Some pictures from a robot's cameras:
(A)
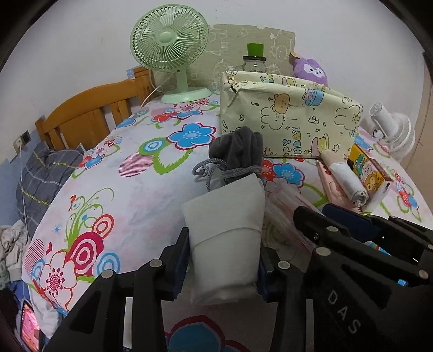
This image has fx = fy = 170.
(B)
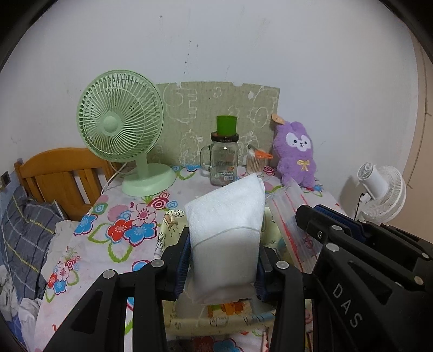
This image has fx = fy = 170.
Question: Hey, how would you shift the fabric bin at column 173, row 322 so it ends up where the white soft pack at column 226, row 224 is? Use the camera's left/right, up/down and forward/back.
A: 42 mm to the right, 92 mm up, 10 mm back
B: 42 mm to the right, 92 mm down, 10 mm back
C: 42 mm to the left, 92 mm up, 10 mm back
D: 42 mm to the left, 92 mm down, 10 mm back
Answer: A: 42 mm to the right, 92 mm up, 10 mm back

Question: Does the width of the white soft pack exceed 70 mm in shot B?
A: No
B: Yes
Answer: A: No

